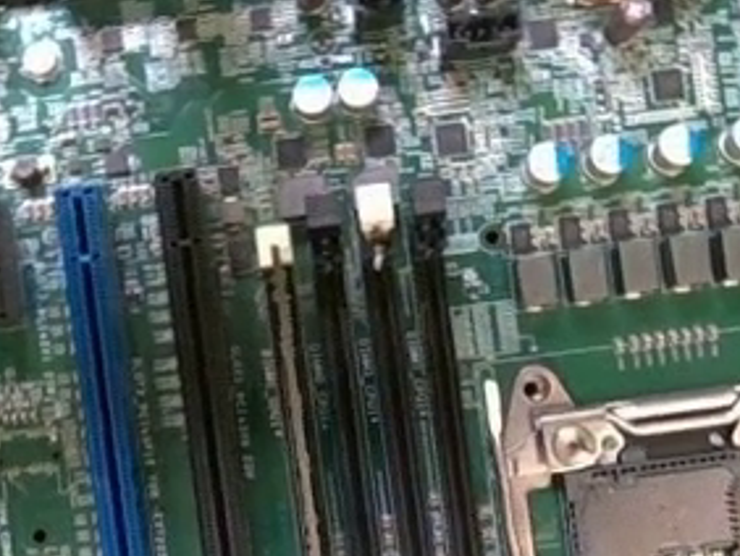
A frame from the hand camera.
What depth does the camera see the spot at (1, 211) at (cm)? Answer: about 21 cm
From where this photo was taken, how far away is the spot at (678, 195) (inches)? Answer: about 9 in
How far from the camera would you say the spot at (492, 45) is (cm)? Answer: about 22 cm
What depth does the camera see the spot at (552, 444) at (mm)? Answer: about 212 mm
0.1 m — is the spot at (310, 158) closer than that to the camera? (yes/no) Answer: no
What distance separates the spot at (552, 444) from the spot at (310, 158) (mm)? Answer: about 78 mm
